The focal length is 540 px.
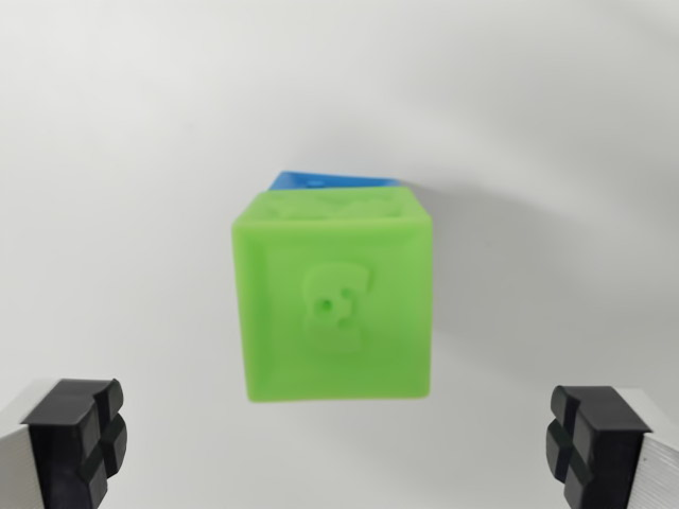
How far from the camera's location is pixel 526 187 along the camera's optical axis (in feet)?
0.805

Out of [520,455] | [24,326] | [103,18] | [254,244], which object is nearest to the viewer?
[254,244]

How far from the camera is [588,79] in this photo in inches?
9.13

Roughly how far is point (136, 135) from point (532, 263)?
190 millimetres

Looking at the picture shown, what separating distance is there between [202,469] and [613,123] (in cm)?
26.3

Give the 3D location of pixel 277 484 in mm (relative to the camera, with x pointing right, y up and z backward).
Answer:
(-38, -122, -289)

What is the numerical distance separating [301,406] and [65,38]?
0.655 feet

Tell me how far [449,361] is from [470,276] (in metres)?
0.045

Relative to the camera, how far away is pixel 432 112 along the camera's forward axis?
23.6 centimetres

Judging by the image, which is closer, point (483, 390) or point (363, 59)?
point (363, 59)

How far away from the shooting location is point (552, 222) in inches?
9.84

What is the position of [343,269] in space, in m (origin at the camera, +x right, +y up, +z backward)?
(-0.001, -0.004, -0.148)

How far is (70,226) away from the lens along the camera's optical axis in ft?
0.817

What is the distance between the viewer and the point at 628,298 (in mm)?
261

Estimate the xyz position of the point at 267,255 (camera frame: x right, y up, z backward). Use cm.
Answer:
(-2.2, 0.0, -14.6)

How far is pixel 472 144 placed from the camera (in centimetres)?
24.0

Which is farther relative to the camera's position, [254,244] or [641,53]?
[641,53]

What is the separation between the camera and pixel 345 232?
145mm

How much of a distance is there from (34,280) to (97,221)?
0.044 meters

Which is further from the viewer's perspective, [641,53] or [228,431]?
[228,431]

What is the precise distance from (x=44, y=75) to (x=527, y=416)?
0.910 ft

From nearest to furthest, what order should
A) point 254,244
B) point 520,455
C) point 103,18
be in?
point 254,244
point 103,18
point 520,455

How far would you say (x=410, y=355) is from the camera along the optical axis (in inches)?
6.09
